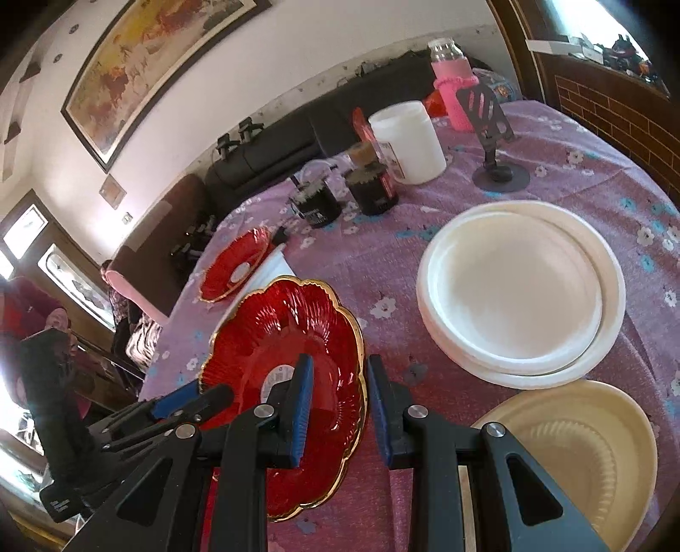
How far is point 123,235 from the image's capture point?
202.4cm

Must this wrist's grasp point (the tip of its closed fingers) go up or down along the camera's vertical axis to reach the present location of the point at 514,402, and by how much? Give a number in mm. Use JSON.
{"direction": "down", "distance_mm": 19}

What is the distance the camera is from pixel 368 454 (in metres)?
0.16

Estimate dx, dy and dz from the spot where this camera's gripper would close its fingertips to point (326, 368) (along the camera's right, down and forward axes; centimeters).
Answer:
(-0.7, 0.8, 2.0)

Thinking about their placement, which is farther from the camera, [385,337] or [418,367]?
[385,337]

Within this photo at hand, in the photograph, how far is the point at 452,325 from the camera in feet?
0.48

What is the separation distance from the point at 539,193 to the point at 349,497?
0.36 metres

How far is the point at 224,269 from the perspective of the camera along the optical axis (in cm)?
45.7

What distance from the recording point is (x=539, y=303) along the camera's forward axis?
0.15m

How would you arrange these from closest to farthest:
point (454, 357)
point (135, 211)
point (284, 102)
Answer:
point (454, 357)
point (284, 102)
point (135, 211)

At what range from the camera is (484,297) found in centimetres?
18.4

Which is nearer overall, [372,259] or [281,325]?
[281,325]

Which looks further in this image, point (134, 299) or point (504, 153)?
point (134, 299)

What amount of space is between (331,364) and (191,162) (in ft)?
6.63

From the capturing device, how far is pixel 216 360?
0.20m

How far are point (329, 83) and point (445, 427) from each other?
1.69 m

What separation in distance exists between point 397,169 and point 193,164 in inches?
72.61

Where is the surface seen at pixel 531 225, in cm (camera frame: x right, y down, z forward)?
(15.1, -5.2, 15.6)

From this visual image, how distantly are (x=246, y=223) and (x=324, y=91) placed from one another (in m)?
1.21

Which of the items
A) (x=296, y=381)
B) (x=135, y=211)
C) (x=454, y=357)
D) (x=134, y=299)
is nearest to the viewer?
(x=296, y=381)

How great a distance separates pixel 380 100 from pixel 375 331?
1.31 meters

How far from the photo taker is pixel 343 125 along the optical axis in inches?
45.45

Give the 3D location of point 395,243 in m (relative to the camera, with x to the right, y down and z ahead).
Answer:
(0.067, -0.056, 0.285)

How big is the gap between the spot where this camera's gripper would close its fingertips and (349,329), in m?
0.02

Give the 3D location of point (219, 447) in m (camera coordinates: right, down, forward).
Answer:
(-0.036, 0.048, 0.065)

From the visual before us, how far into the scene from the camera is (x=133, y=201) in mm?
1739

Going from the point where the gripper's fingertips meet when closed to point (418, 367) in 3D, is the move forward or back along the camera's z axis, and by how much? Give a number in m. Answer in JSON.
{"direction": "forward", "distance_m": 0.061}
